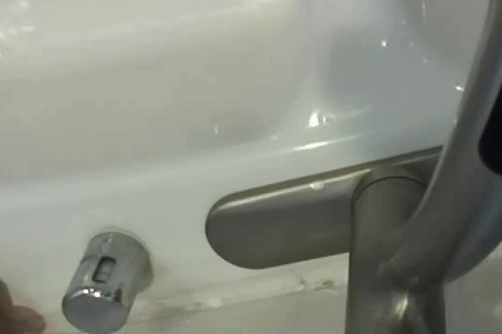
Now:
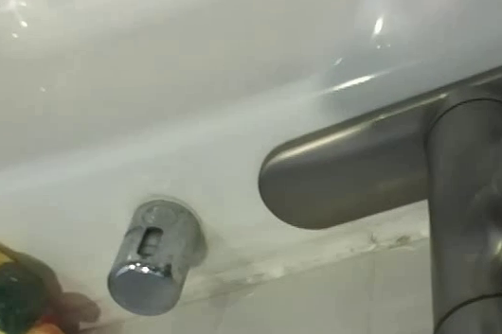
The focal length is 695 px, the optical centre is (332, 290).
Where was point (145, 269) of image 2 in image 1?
[97, 294]
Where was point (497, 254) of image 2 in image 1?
[397, 312]
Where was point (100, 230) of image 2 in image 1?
[56, 252]
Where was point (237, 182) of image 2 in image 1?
[186, 222]
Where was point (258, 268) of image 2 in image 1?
[197, 297]
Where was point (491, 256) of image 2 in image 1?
[392, 314]
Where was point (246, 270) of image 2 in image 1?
[187, 298]
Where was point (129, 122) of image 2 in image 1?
[93, 160]
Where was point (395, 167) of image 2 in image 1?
[325, 223]
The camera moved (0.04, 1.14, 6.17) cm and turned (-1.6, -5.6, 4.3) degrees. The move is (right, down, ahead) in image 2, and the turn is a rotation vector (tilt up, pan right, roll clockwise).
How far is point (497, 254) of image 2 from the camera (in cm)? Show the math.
Same point in image 1: (397, 312)
Lens distortion: small
Without the rotation = (397, 312) rotated by (1.6, 5.6, -4.3) degrees = (467, 285)
Disparity in y = 285 − 254 = 31 px
Pixels from centre = 285 − 290 = -5 px
Depth = (focal length × move down − pixels from centre × move ahead) ÷ disparity = (695 × 1.14 − (-5) × 6.17) ÷ 31 = (792.3 − (-30.85)) ÷ 31 = 823.15 ÷ 31 = 26.6 cm
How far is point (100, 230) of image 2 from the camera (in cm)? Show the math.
Same point in image 1: (56, 252)
Lens distortion: small
Without the rotation = (56, 252) rotated by (1.6, 5.6, -4.3) degrees = (129, 252)
Disparity in x = 129 − 100 = 29 px
Pixels from centre = 129 − 332 = -203 px
Depth = (focal length × move right − pixels from centre × move ahead) ÷ disparity = (695 × 0.04 − (-203) × 6.17) ÷ 29 = (27.8 − (-1252.51)) ÷ 29 = 1280.31 ÷ 29 = 44.1 cm
